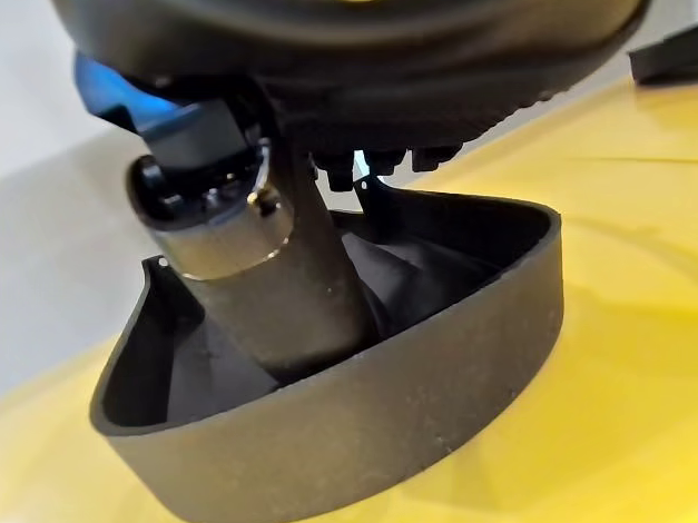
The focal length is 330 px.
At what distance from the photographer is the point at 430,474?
8.1 centimetres

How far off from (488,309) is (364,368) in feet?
0.105

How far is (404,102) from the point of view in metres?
0.060

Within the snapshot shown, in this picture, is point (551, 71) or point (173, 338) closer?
point (551, 71)

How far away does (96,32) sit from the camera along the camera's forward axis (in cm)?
4.8

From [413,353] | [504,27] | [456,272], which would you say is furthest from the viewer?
[456,272]

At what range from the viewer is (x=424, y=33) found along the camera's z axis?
4.7 centimetres

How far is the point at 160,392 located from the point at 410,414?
104 mm

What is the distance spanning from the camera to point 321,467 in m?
0.068

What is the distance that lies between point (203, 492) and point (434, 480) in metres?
0.055

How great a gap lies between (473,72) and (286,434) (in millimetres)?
72

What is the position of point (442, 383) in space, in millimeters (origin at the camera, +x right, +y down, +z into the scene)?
(21, 27, 74)

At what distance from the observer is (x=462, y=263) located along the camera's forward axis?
14.9 centimetres

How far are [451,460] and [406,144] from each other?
0.078 m

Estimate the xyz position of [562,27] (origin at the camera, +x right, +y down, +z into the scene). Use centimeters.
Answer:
(3.0, -3.3, 4.8)

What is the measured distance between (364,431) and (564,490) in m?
0.055

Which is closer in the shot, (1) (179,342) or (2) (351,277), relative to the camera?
(2) (351,277)

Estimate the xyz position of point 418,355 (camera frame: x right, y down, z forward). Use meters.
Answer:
(0.014, 0.020, 0.069)

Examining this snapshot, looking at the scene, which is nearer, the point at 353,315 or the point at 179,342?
the point at 353,315

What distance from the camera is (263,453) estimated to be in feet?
0.216

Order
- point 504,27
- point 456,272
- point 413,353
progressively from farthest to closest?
1. point 456,272
2. point 413,353
3. point 504,27

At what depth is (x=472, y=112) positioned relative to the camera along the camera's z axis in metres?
0.063

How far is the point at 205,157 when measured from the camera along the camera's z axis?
5.4 centimetres
